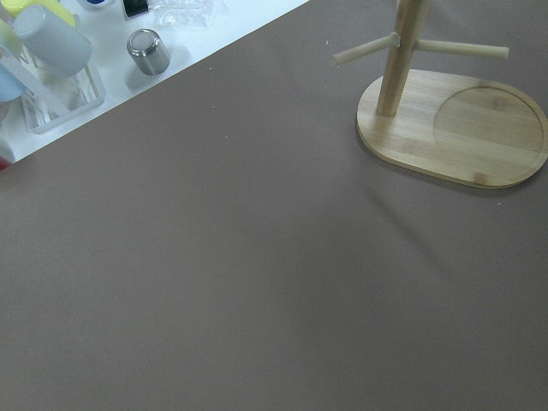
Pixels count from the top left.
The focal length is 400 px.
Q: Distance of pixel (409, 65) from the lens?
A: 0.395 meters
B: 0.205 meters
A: A
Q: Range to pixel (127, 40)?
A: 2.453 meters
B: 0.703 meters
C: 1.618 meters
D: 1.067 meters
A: B
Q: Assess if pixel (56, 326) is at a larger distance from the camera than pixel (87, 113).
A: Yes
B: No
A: B
